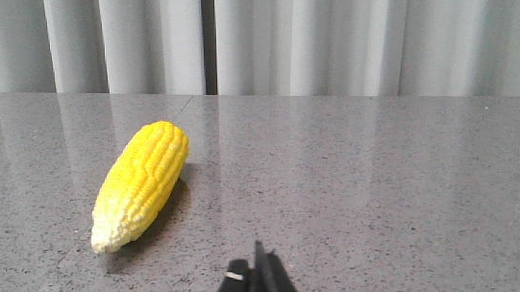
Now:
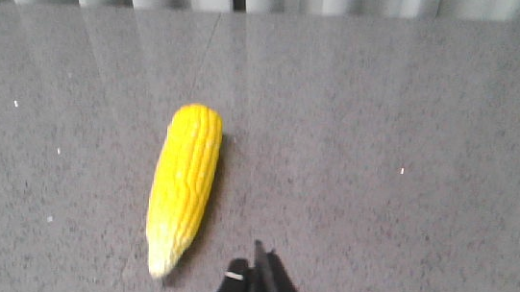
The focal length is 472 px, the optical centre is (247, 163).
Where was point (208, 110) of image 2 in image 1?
[173, 126]
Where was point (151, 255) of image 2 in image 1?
[95, 229]
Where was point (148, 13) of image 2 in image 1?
[123, 96]
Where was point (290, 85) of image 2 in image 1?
[260, 133]
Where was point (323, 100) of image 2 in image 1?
[293, 141]
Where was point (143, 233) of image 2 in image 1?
[91, 233]
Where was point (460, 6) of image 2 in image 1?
[418, 87]
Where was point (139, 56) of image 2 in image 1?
[110, 119]
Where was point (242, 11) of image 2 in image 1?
[214, 94]
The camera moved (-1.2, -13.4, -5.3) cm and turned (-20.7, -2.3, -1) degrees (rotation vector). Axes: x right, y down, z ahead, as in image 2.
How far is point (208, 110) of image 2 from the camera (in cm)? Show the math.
In image 1: (173, 126)
Lens distortion: small
With the camera's turn undone = (173, 126) rotated by (20.7, 2.3, 1) degrees = (188, -59)
Disparity in y = -59 - 110 = -169 px
Pixels from centre = -59 - 163 = -222 px
Depth = (focal length · move down - pixels from centre · move ahead) / disparity = (472 · (-13.4) - (-222) · (-5.3)) / (-169) = (-6324.8 - 1176.6) / (-169) = -7501.4 / (-169) = 44.4 cm
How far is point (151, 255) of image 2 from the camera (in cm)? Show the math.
In image 1: (95, 229)
Lens distortion: small
With the camera's turn undone = (95, 229) rotated by (20.7, 2.3, 1) degrees = (114, 54)
Disparity in y = 54 - 255 = -201 px
Pixels from centre = 54 - 163 = -109 px
Depth = (focal length · move down - pixels from centre · move ahead) / disparity = (472 · (-13.4) - (-109) · (-5.3)) / (-201) = (-6324.8 - 577.7) / (-201) = -6902.5 / (-201) = 34.3 cm
